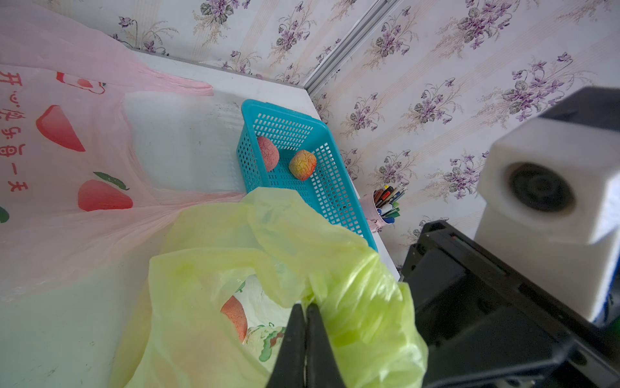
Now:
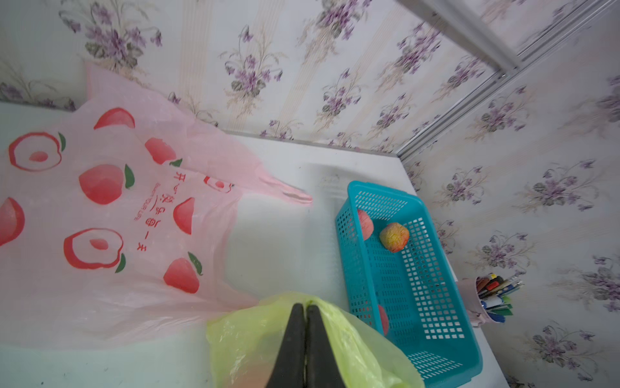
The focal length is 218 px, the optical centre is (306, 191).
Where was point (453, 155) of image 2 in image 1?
[354, 83]
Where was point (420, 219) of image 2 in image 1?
[326, 144]
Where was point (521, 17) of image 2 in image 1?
out of view
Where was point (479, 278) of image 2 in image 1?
[375, 191]
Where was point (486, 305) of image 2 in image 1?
[381, 212]
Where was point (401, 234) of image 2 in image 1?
[309, 160]
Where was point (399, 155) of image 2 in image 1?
[306, 87]
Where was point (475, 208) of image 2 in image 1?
[373, 134]
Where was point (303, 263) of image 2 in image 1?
[198, 202]
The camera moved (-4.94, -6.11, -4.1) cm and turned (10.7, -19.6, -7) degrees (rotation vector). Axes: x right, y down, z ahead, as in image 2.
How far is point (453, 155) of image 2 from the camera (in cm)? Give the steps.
In image 1: (354, 83)
Lens distortion: small, but non-square pixels can throw off triangulation
Estimated depth ≈ 75.7 cm
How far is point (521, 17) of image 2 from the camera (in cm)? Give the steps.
In image 1: out of view, so can't triangulate
Estimated depth ≈ 49.5 cm
